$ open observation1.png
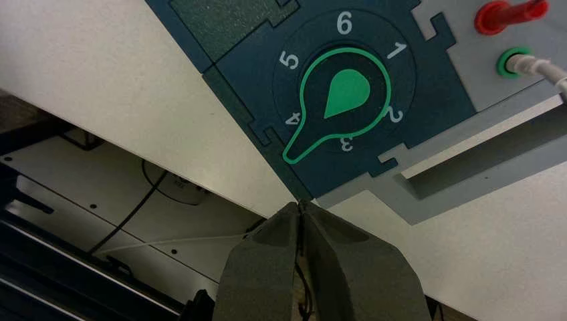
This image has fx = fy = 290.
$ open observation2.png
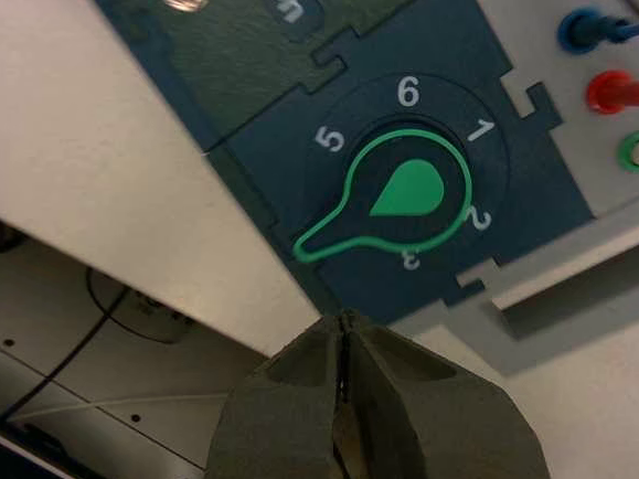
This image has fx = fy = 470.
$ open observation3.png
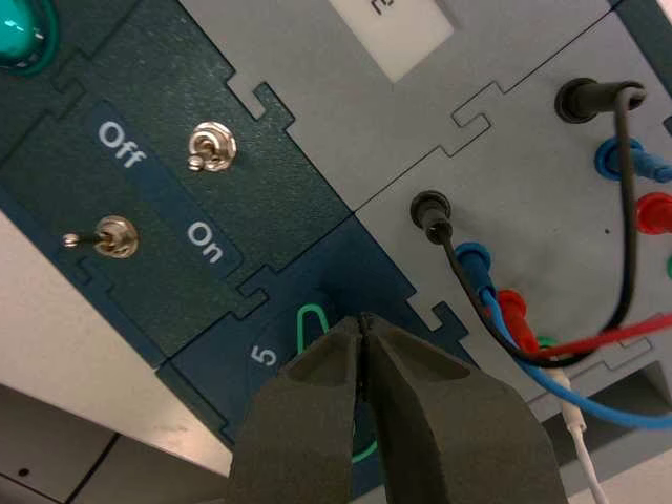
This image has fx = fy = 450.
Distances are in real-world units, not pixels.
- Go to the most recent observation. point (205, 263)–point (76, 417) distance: 19 inches.
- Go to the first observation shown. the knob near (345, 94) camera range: 5 inches.
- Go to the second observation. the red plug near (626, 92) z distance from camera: 5 inches.
